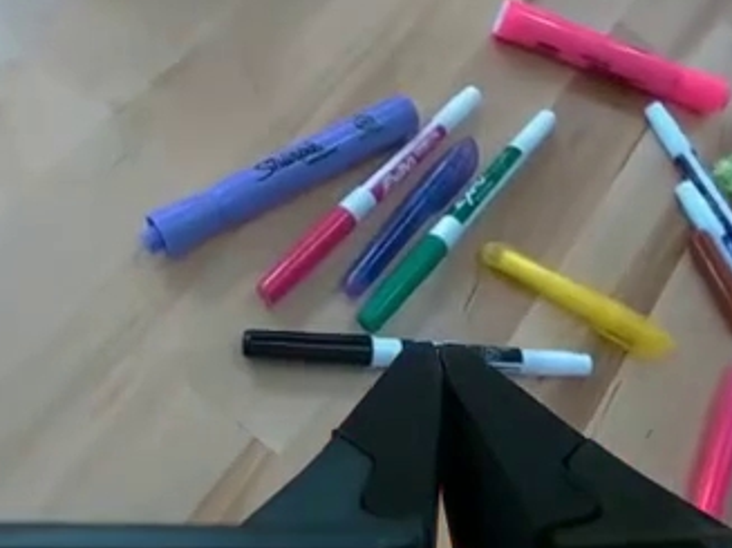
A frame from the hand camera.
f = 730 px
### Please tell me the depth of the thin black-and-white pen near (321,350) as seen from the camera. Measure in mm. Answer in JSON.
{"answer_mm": 264}

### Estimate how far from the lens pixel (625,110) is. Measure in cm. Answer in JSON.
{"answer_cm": 34.6}

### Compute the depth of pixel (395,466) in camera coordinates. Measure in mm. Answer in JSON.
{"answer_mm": 68}

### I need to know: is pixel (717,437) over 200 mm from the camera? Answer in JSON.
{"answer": true}

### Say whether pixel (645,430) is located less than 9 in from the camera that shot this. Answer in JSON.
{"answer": false}

